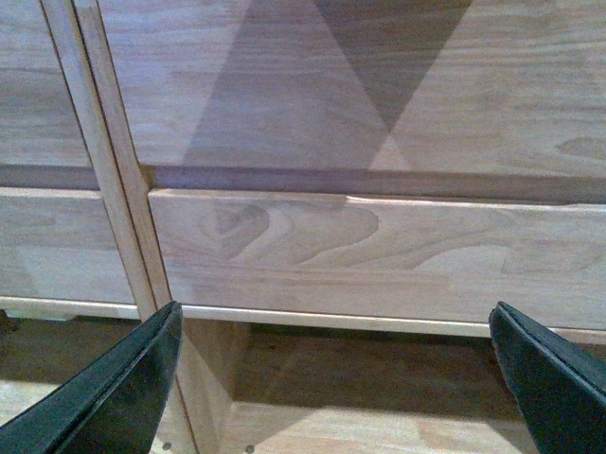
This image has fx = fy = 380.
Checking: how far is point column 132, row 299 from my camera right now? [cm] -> 42.1
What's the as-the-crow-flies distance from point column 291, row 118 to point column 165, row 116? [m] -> 0.103
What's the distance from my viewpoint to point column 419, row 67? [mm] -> 263
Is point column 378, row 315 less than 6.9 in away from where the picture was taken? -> No.
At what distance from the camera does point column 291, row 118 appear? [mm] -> 293
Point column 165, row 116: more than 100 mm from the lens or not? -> Yes.
